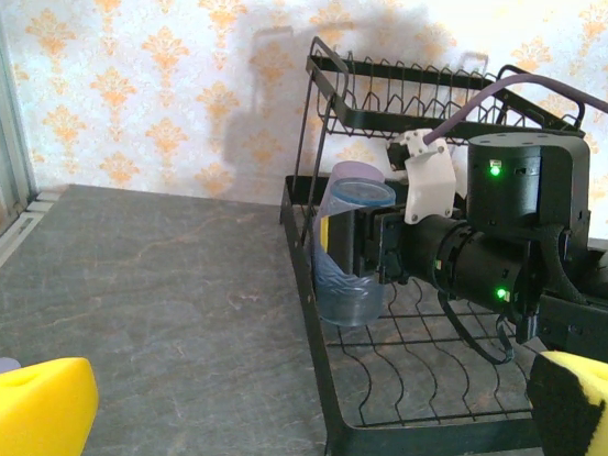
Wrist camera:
**is the camera less than 0.33 m away from the light blue cup located at 349,293**
nope

**What distance is there between the surface at 24,77 and the surface at 70,367 in meters?**
0.636

**What's the depth of the surface at 70,367 in this frame in meters?**
0.087

**So how far is the light blue cup located at 349,293 from the dish rack located at 448,96 in meters?**
0.361

